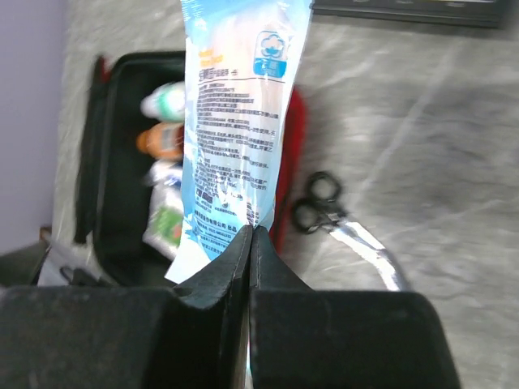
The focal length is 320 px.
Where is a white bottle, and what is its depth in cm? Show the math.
Location: (165, 105)
Endpoints: (162, 86), (162, 121)
Size in the image = 121 - 86 = 35 px
Real size ≈ 4.0 cm
Distance = focal length × real size / size in the image = 320 × 4.0 / 35 = 36.6 cm
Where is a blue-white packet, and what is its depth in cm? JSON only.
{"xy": [244, 44], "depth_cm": 13.2}
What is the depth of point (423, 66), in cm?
24.7
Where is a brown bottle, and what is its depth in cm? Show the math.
Location: (160, 142)
Endpoints: (159, 158), (160, 122)
Size in the image = √((160 - 159)² + (158 - 122)²) = 36 px
Real size ≈ 4.2 cm
Distance = focal length × real size / size in the image = 320 × 4.2 / 36 = 37.3 cm
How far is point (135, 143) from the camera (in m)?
0.405
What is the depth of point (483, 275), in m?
0.225
